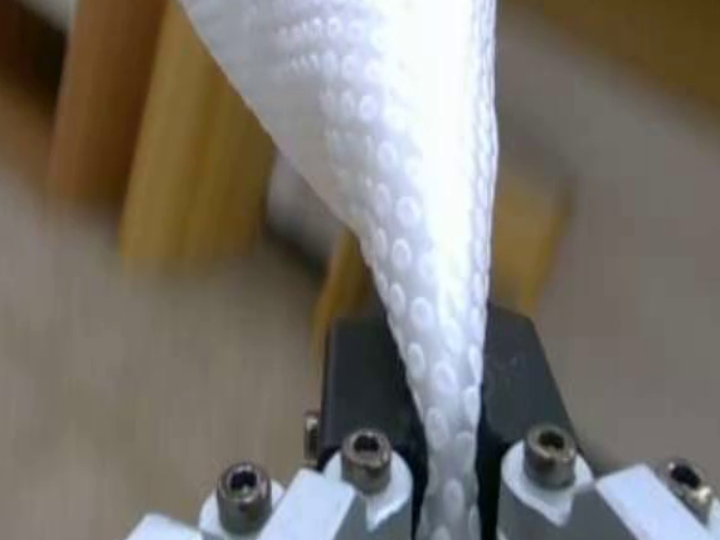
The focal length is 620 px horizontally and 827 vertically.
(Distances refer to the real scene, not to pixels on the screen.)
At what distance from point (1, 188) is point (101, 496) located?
0.693 m

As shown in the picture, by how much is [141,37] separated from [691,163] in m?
1.020

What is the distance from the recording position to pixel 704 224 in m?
1.095

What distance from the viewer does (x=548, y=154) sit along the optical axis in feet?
3.941

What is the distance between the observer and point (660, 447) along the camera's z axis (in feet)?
3.717

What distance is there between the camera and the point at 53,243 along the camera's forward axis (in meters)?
1.113

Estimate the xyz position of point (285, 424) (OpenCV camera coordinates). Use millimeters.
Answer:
(-118, 184, 966)

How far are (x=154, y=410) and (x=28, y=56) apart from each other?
33.72 inches

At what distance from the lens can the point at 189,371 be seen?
0.983 m

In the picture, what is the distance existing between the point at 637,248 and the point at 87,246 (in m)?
1.029

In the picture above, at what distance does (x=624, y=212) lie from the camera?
1.150 m

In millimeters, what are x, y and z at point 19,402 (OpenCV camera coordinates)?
(-435, 127, 779)

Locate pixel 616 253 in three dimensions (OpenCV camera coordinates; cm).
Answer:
(48.4, -2.2, 115.9)

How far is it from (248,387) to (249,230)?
0.448 meters

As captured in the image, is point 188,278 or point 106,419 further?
point 188,278

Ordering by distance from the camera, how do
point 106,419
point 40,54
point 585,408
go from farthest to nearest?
1. point 40,54
2. point 585,408
3. point 106,419

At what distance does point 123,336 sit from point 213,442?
230mm

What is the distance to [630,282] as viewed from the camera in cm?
115.0

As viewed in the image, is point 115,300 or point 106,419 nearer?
point 106,419

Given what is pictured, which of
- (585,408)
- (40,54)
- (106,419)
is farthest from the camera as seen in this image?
(40,54)

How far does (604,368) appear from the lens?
117.5 centimetres

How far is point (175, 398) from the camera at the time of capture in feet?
2.994

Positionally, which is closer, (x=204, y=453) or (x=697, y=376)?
(x=204, y=453)
